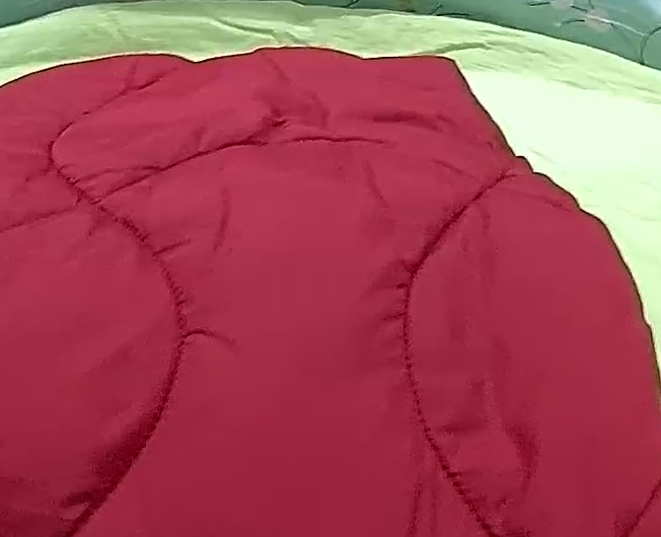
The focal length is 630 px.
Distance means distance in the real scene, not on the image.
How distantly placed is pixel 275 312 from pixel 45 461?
0.073 meters

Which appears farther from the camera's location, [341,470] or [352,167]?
[352,167]

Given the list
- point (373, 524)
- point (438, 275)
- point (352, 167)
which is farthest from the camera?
point (352, 167)

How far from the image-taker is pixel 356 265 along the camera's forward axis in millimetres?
185

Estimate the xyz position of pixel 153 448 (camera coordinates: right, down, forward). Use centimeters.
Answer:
(-4.2, 4.3, 14.0)

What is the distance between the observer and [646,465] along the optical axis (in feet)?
0.470

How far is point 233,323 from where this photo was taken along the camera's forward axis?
166 mm

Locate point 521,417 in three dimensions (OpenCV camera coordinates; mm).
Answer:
(52, 36, 157)

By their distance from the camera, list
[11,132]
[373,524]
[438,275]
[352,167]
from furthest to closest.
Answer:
[11,132] > [352,167] > [438,275] > [373,524]

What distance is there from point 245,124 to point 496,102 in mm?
332

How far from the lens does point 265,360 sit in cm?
15.9

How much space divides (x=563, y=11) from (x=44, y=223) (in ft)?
1.934

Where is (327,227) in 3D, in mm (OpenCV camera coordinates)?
(0, -13, 196)

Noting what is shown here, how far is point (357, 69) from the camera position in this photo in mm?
316

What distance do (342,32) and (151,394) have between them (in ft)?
1.693

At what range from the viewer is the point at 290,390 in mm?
154

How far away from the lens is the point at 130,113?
26.8cm

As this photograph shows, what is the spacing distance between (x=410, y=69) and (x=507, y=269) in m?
0.176

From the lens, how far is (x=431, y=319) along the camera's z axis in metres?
0.176

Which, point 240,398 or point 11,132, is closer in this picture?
point 240,398

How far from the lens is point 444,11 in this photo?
0.603 meters

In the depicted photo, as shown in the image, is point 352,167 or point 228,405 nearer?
point 228,405
